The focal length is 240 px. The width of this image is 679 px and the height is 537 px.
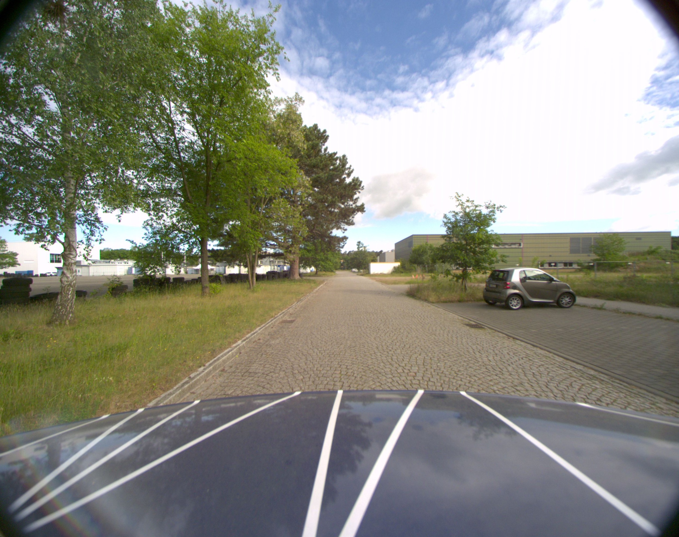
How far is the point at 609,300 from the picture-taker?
32.9 ft

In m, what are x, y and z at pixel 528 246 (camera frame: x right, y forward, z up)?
(49.80, 63.25, 6.66)

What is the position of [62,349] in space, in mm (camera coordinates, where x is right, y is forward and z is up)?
(-5172, 4431, -1443)

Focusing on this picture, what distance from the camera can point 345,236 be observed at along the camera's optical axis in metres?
30.5

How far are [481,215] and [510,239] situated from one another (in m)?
63.8

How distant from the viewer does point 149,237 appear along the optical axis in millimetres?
11721

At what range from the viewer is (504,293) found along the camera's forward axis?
345 inches

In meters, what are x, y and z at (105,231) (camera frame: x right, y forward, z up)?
(-8.02, 8.14, 1.36)

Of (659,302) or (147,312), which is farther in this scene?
(659,302)

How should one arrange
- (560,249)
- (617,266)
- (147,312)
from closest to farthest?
(147,312) < (617,266) < (560,249)

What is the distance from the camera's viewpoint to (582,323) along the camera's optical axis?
7125 millimetres

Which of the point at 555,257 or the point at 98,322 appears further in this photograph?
the point at 555,257

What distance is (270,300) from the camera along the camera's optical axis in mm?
10951

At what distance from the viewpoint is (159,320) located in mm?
6668

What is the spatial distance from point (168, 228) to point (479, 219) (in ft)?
49.8

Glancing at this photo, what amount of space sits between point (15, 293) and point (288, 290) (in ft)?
32.8

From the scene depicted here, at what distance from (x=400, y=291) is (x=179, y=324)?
14200 millimetres

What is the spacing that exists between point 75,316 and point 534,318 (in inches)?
517

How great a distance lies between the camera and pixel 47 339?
501cm

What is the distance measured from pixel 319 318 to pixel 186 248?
762 cm

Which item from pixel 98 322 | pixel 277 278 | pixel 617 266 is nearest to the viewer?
pixel 98 322

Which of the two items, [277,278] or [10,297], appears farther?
[277,278]

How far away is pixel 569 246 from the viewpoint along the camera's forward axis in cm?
6308
